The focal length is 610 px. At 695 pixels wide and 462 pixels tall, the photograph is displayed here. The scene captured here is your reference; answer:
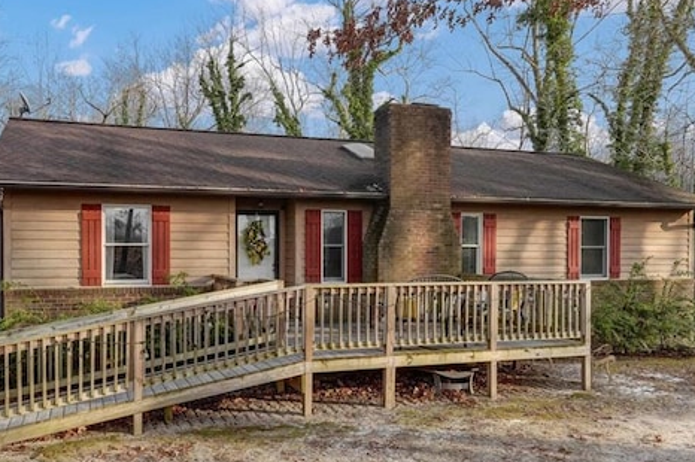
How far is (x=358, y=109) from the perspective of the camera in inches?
914

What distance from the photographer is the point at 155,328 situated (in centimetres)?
758

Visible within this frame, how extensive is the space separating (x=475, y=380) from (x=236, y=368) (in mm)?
3802

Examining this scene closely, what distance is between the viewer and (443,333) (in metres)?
7.90

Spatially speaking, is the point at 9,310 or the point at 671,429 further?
the point at 9,310

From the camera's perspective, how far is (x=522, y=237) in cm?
1245

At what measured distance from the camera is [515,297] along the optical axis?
8.74 m

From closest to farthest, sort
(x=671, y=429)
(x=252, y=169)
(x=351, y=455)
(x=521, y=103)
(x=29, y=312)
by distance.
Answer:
(x=351, y=455) → (x=671, y=429) → (x=29, y=312) → (x=252, y=169) → (x=521, y=103)

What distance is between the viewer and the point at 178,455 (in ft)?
18.8

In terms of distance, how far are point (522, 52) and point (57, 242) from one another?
1911cm

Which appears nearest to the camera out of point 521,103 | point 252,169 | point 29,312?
point 29,312

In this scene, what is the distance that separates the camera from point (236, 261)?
34.8 ft

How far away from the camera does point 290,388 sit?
839 centimetres

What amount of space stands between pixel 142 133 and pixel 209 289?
173 inches

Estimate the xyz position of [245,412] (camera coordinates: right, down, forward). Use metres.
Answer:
(-1.24, 2.18, 7.32)

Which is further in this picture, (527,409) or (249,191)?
(249,191)

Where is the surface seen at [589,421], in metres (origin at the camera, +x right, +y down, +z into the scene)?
(2.78, 2.19, 7.28)

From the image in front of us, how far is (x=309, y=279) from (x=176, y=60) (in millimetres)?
21043

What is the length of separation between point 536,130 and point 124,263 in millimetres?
17677

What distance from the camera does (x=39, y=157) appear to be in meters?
9.60

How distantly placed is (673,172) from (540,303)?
539 inches

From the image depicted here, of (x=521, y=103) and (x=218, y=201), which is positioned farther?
(x=521, y=103)

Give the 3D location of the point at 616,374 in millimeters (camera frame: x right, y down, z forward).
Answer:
(4169, 2233, 9840)
